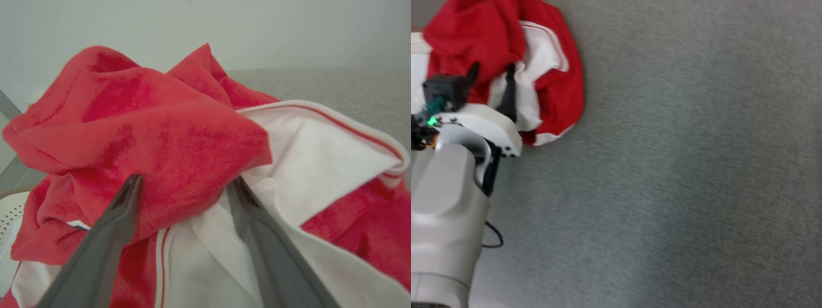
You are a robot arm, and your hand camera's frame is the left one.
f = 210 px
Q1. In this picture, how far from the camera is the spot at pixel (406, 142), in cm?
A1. 15.3

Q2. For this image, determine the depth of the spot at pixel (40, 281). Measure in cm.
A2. 12.1

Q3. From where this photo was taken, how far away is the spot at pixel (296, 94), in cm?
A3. 21.0

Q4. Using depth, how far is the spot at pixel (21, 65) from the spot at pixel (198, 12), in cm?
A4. 57.9

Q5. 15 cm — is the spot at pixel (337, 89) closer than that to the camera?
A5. no

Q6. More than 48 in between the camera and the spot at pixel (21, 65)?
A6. no

